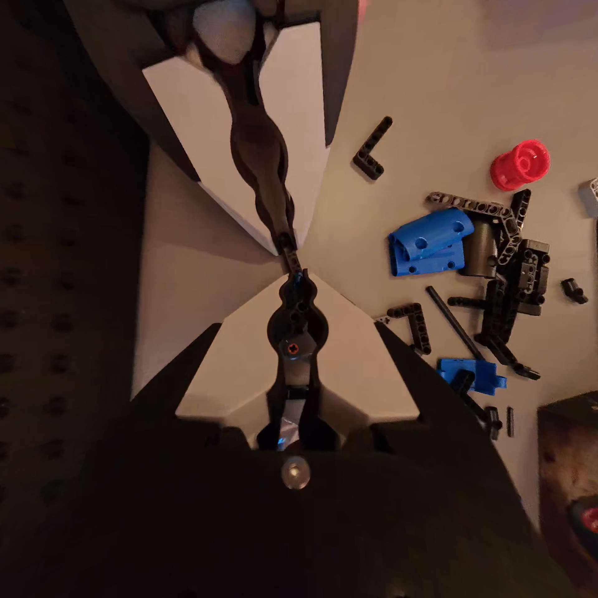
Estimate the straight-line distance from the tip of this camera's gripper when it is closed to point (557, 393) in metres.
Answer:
0.248

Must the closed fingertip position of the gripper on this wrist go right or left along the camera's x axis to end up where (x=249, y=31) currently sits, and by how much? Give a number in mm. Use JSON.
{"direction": "left", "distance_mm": 20}

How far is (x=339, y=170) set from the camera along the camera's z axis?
179mm

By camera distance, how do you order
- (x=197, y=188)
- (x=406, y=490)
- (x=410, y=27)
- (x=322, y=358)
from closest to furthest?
(x=406, y=490), (x=322, y=358), (x=197, y=188), (x=410, y=27)

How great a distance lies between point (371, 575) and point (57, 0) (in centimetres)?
25.6

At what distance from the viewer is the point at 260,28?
100mm

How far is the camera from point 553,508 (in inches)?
7.93

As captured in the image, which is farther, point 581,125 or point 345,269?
point 581,125

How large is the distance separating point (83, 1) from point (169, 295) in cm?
12.1

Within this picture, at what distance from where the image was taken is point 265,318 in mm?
97

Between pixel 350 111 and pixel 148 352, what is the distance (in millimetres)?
215

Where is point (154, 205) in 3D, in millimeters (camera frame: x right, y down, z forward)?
(-90, -58, 157)

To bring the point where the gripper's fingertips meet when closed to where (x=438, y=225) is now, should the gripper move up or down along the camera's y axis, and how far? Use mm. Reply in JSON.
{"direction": "up", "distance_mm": 37}

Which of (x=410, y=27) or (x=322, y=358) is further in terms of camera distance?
(x=410, y=27)

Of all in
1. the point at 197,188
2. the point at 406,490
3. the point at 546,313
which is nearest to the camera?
the point at 406,490

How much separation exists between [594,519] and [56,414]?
0.351 meters

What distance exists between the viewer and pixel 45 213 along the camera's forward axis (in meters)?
0.129

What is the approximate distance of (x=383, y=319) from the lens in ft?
0.594

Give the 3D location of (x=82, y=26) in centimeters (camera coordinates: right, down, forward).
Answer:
(-6.8, -8.6, 7.9)

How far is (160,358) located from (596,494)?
12.31 inches

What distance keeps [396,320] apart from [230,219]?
0.139 m

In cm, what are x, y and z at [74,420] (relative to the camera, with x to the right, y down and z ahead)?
(-11.8, 6.4, 13.2)

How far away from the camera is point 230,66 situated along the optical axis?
0.157m

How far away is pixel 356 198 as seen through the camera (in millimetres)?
182

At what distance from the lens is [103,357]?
137 millimetres

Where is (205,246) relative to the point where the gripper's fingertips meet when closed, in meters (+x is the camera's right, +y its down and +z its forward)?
(-0.061, -0.019, 0.010)

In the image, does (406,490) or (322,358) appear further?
(322,358)
